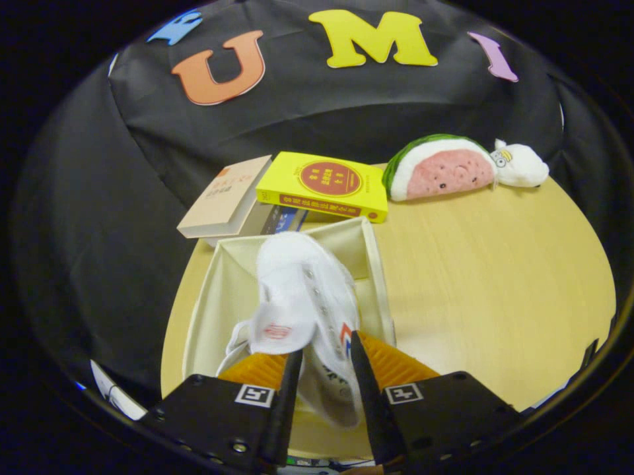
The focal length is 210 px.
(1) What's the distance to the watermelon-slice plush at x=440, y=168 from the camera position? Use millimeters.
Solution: roughly 365 millimeters
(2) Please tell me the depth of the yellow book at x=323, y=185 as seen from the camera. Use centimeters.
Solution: roughly 42.0 centimeters
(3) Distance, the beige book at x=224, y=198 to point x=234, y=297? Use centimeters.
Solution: roughly 27.0 centimeters
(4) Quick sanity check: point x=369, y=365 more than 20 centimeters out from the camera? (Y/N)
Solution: N
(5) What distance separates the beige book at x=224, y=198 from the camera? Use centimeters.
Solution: roughly 42.5 centimeters
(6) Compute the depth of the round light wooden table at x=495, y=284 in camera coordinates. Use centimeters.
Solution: roughly 26.2 centimeters
